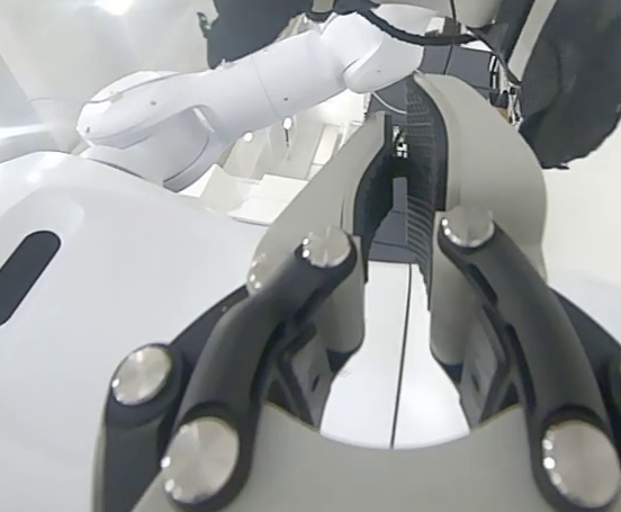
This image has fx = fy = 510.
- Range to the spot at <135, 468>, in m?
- Close to 0.077 meters.
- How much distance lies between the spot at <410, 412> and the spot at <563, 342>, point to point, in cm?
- approx 28.7 centimeters
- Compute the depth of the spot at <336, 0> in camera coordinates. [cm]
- I'd estimate 17.7 centimeters.
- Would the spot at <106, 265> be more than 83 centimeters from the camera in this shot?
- no
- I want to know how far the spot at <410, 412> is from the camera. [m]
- It's roughly 0.346 meters from the lens.
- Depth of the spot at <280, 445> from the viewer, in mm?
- Roughly 73 millimeters from the viewpoint.
